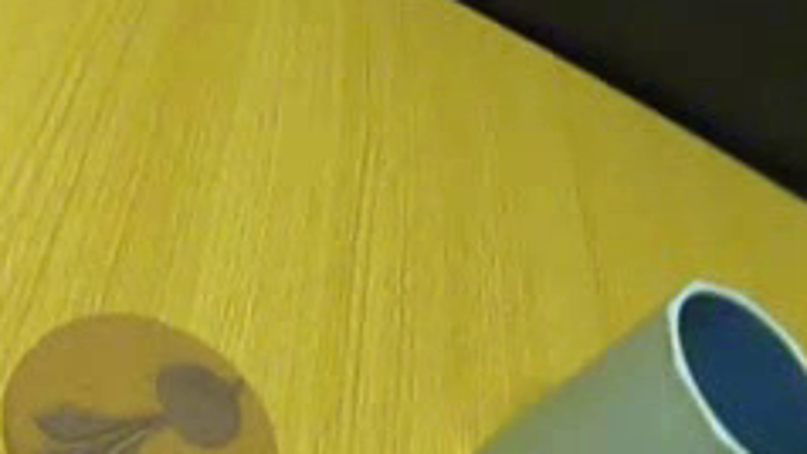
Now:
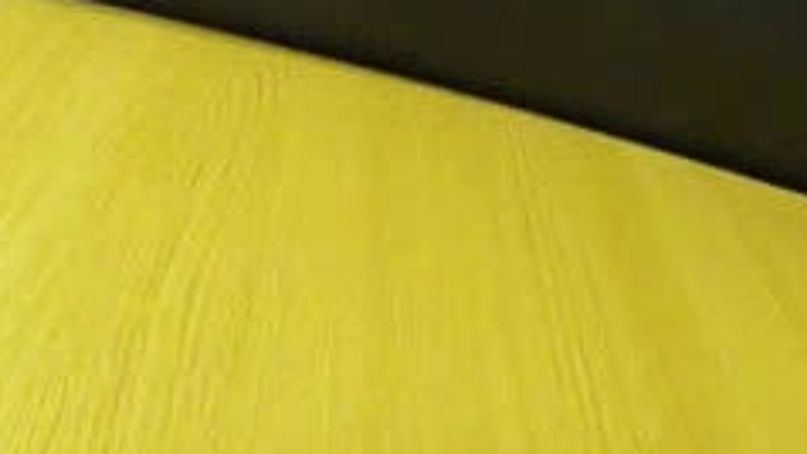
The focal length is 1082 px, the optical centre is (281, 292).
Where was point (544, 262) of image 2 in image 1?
[92, 3]
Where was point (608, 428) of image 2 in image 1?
[51, 148]
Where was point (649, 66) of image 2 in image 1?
out of view
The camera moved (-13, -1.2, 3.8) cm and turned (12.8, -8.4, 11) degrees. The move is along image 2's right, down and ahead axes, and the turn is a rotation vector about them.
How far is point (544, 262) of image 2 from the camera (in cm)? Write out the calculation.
Same point in image 1: (92, 3)
Lens distortion: too large to triangulate
Estimated depth ≈ 41.3 cm
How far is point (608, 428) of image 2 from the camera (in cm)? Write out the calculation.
Same point in image 1: (51, 148)
Lens distortion: too large to triangulate
Estimated depth ≈ 33.1 cm
